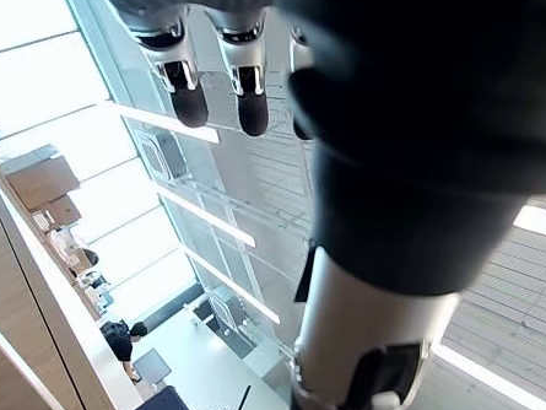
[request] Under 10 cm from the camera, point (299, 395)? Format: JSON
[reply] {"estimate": true}
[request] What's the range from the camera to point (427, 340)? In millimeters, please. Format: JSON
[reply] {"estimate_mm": 53}
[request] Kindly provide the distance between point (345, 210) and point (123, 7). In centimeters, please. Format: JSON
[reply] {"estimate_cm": 6.4}
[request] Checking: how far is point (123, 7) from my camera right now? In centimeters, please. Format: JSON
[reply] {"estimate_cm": 7.8}
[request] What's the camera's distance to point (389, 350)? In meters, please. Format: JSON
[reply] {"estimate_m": 0.053}
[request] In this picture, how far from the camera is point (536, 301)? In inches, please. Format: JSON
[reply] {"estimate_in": 72.0}
